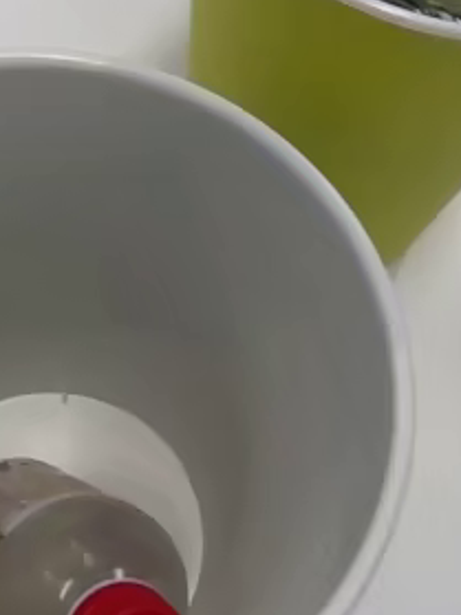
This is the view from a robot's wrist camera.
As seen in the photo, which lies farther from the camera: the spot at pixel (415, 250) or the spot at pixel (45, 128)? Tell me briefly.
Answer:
The spot at pixel (415, 250) is farther.
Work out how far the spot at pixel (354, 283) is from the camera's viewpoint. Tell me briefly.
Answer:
I'd estimate 10.7 in.
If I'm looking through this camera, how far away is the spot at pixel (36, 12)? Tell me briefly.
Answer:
Looks like 22.5 in.
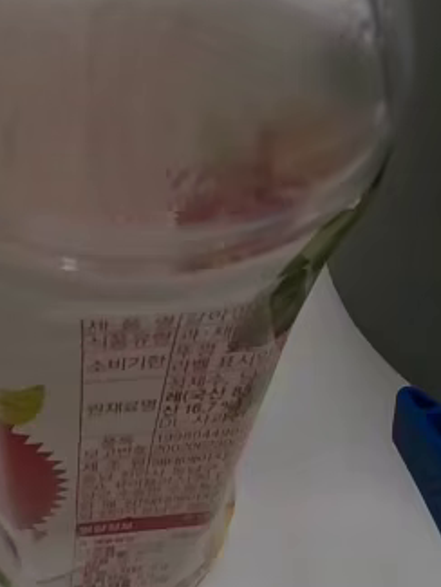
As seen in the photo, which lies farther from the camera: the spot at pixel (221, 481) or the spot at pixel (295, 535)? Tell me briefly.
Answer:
The spot at pixel (295, 535) is farther.
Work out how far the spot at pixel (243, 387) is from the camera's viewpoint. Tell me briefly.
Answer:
I'd estimate 4.0 in.
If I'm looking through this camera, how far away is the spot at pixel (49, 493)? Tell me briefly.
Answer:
Looks like 4.5 in.
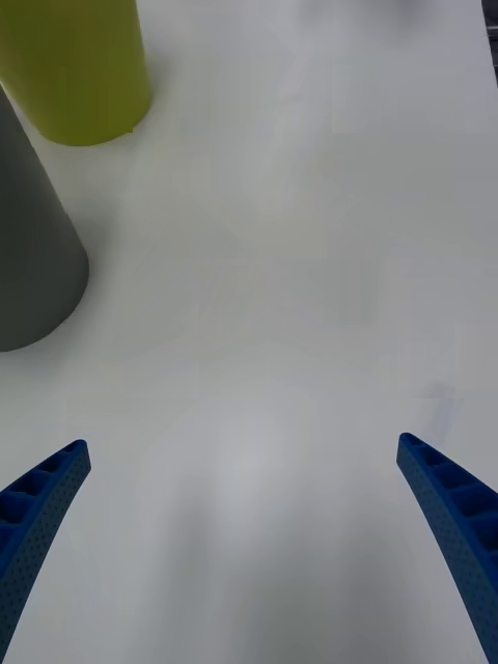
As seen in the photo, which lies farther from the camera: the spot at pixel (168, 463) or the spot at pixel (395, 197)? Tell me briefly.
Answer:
The spot at pixel (395, 197) is farther.
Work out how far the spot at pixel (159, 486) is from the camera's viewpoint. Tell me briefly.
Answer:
I'd estimate 13.0 in.
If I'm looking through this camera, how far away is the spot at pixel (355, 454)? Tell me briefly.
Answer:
Looks like 13.1 in.
